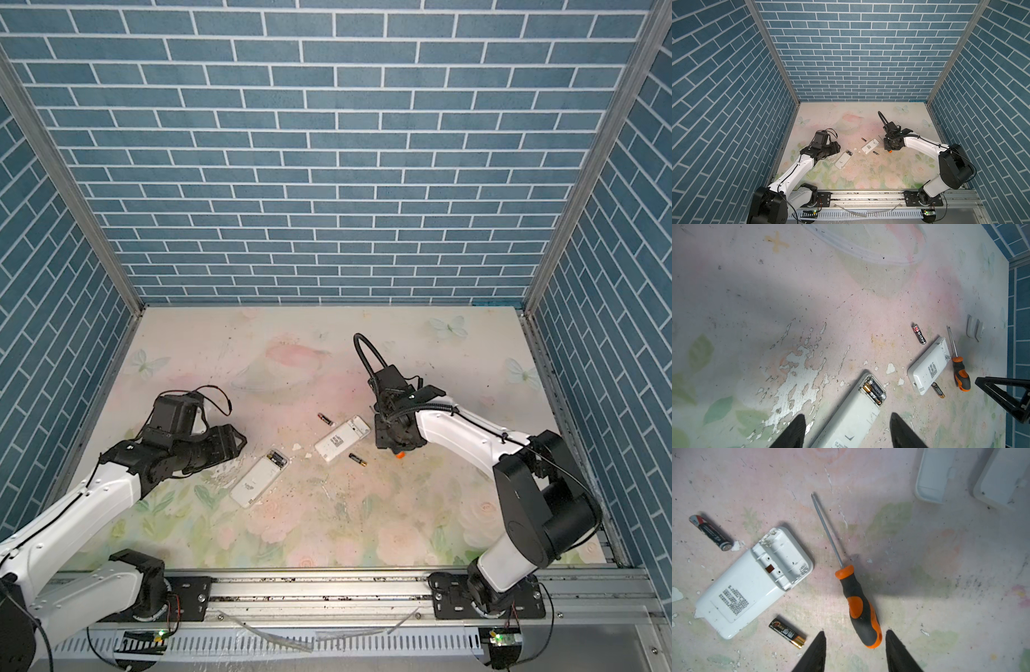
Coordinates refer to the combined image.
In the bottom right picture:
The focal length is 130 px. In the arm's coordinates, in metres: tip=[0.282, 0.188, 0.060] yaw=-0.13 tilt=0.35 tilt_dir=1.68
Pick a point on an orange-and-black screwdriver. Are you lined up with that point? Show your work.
Orange-and-black screwdriver: at (858, 603)
Where the gripper would land: (855, 619)
Error right in the picture ~ 0.002 m
Error up in the picture ~ 0.014 m
Picture right, in the arm's axes = (cos(yaw), sin(yaw)) = (cos(-0.13), sin(-0.13)) = (0.992, -0.130)
Picture up, in the arm's axes = (-sin(yaw), cos(yaw)) = (0.130, 0.992)
Move = error right * picture right + error up * picture up = 0.002 * (0.992, -0.130) + 0.014 * (0.130, 0.992) = (0.004, 0.014) m
Goal = tip + move = (0.282, 0.188) + (0.004, 0.014) = (0.286, 0.202) m
Distance to move = sqrt(0.004**2 + 0.014**2) = 0.015 m
Lined up (within 0.02 m)? 0.015 < 0.02, so yes
